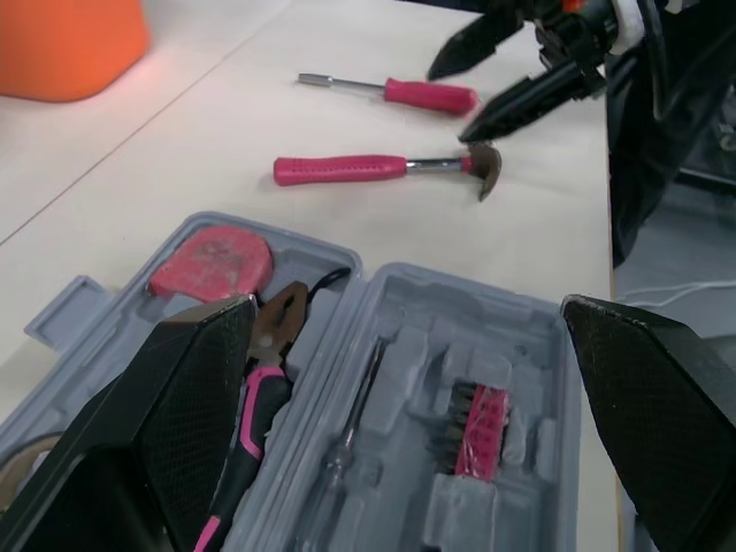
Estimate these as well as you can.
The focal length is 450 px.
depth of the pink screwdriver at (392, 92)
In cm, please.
About 42.4cm
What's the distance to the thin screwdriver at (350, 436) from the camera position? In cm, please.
About 21.0cm
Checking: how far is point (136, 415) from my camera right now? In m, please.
About 0.057m
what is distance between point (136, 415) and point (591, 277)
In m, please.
About 0.302m
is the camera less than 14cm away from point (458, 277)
Nope
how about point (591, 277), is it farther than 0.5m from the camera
Nope
